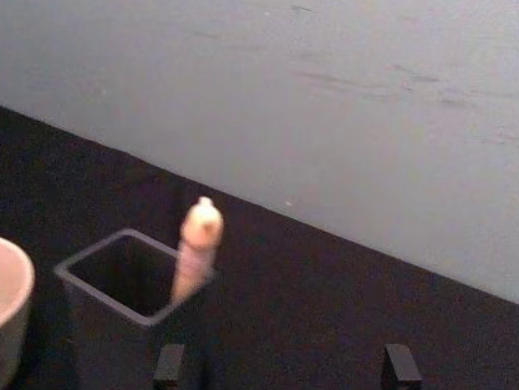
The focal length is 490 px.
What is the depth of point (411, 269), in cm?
48.0
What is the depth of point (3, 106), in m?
0.770
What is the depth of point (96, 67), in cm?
63.7
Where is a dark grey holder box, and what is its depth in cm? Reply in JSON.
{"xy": [117, 282], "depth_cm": 27.8}
